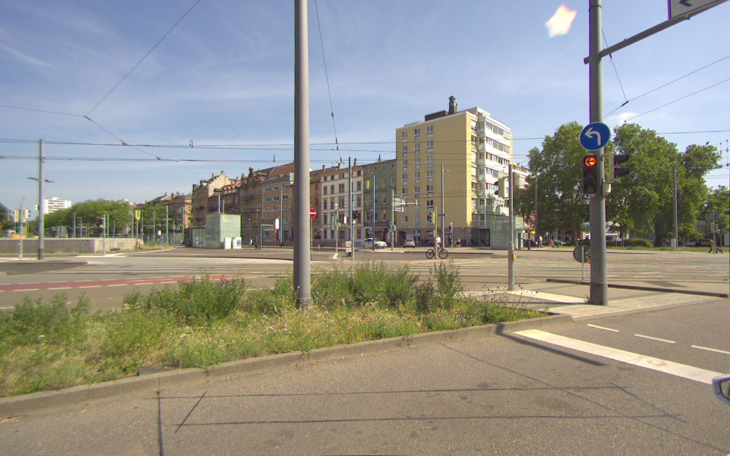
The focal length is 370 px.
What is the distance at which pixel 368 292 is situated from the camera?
24.1 ft

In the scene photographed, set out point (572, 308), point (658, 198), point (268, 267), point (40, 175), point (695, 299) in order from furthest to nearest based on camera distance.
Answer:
point (658, 198) > point (40, 175) > point (268, 267) > point (695, 299) > point (572, 308)

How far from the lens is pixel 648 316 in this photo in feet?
22.4

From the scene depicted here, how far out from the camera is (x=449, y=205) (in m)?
67.3

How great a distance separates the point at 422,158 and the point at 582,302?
6534 centimetres

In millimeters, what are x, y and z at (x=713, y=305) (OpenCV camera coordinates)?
(7299, 1516, 7904)

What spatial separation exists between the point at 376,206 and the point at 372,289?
236ft

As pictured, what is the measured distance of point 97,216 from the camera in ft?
107

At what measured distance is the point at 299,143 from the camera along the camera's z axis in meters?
6.27

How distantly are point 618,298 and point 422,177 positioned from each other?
210ft

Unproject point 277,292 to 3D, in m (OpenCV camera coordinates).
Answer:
(-1.91, 1.26, 7.92)

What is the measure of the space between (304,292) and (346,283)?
89cm

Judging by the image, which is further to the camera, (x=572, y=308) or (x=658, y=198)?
(x=658, y=198)

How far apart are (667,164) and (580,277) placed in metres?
60.8

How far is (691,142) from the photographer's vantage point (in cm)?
6541

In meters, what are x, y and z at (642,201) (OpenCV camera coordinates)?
(44.35, -4.56, 60.47)

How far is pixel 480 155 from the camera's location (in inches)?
2690

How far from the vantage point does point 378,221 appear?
78640mm

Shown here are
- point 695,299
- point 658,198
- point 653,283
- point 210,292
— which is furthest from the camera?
point 658,198

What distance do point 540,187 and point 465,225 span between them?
43.8 feet

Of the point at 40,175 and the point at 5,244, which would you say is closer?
the point at 40,175

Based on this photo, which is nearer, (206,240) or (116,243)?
(116,243)

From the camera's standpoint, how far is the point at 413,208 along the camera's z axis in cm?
7282
